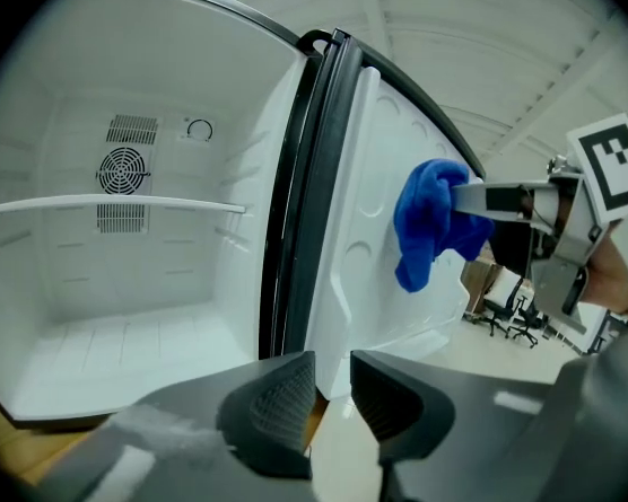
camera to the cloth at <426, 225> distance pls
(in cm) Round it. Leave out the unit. 14
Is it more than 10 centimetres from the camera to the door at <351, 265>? Yes.
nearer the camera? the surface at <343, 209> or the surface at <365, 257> surface at <343, 209>
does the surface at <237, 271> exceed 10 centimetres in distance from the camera Yes.
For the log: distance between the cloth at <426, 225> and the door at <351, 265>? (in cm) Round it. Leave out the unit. 9
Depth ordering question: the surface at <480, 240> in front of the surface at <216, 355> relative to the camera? Yes.
